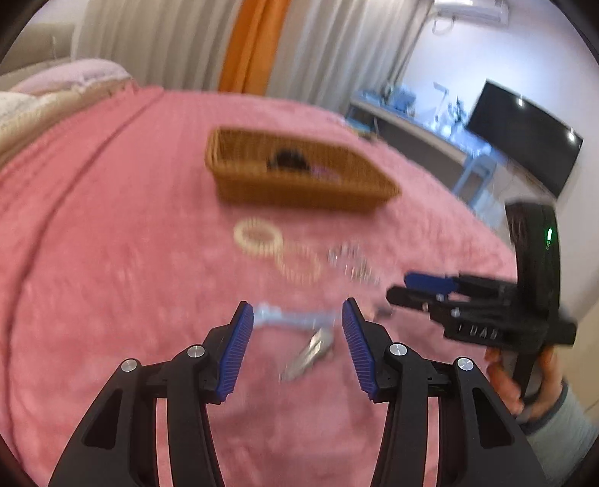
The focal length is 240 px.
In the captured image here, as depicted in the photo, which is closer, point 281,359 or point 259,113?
point 281,359

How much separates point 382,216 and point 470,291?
224 mm

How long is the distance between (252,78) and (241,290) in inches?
79.38

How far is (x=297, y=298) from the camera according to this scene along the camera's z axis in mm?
210

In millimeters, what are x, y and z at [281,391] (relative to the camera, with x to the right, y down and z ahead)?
(-12, 103, 140)

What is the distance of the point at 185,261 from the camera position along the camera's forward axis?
203 millimetres

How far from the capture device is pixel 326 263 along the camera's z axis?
0.26 meters

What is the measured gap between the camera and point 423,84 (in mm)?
1713

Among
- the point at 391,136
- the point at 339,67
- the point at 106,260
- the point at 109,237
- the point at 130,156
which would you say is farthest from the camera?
the point at 391,136

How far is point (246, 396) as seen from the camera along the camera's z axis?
0.429ft

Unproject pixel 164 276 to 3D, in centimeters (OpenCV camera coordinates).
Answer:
(-11.9, 2.9, 18.3)

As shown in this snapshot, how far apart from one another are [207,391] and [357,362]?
0.06 m

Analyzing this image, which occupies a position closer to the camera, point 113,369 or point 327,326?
point 113,369

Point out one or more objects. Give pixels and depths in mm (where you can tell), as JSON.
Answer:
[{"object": "beaded bracelet", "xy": [299, 266]}, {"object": "silver chain", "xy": [352, 262]}, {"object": "purple coil tie", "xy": [326, 172]}, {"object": "grey sleeve", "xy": [566, 433]}, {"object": "dark screen", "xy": [524, 137]}, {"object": "metal clip", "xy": [310, 354], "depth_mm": 169}]

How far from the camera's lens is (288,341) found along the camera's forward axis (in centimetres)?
17.4

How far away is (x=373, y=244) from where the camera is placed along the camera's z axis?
1.024ft

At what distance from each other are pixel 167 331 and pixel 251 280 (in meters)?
0.09

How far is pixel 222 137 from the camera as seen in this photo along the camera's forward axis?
1.159 feet
